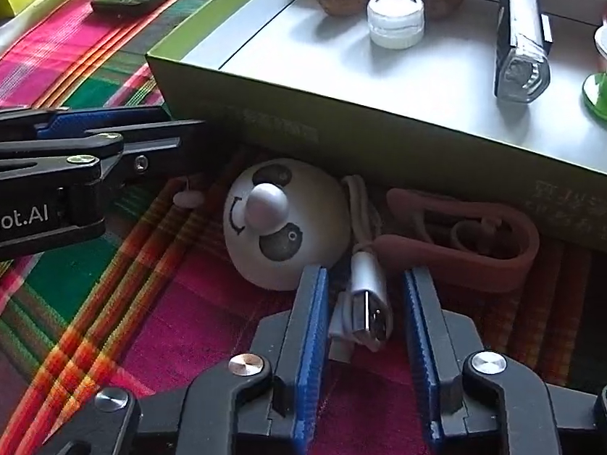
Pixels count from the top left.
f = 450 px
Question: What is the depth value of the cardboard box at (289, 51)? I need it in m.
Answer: 0.216 m

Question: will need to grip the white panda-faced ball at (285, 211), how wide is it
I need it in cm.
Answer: 3.9 cm

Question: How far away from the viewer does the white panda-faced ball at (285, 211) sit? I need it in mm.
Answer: 130 mm

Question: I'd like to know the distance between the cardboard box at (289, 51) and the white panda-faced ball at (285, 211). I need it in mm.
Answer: 112 mm

